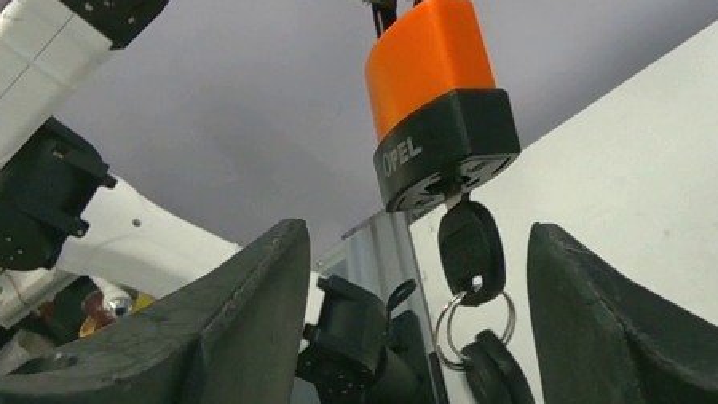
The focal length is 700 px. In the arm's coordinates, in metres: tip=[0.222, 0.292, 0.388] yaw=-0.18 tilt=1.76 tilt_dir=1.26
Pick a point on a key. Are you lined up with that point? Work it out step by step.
Key: pixel (471, 238)
Where the gripper would land if it went straight down: (461, 283)
Error right in the picture ≈ 0.006 m
Error up in the picture ≈ 0.006 m
Picture right, in the arm's axes = (cos(yaw), sin(yaw)) = (cos(-0.18), sin(-0.18)) = (0.984, -0.179)
Picture up, in the arm's axes = (-sin(yaw), cos(yaw)) = (0.179, 0.984)
Move = error right × picture right + error up × picture up = 0.006 × (0.984, -0.179) + 0.006 × (0.179, 0.984) = (0.007, 0.005) m
Target = tip + move = (0.222, 0.292) + (0.007, 0.005) = (0.229, 0.297) m
Distance to move = √(0.007² + 0.005²) = 0.009 m
Lined up (within 0.02 m)? 0.009 < 0.02, so yes
